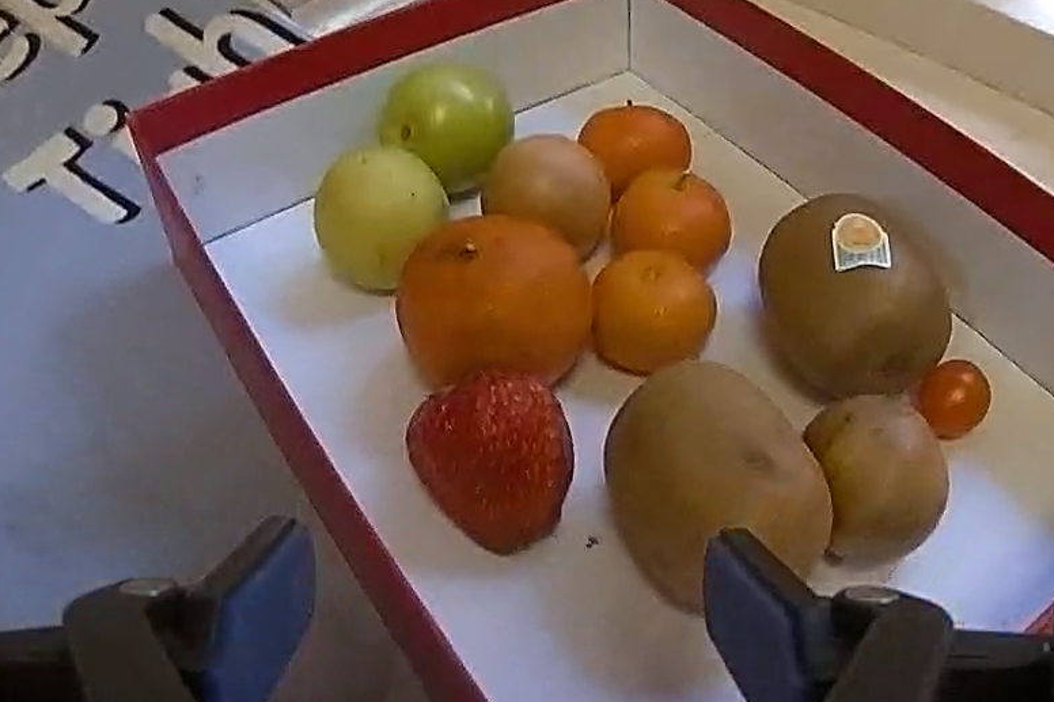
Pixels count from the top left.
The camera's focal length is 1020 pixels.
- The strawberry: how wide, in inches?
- 1.6 inches
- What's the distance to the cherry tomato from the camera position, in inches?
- 11.0 inches
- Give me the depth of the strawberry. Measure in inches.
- 10.2 inches
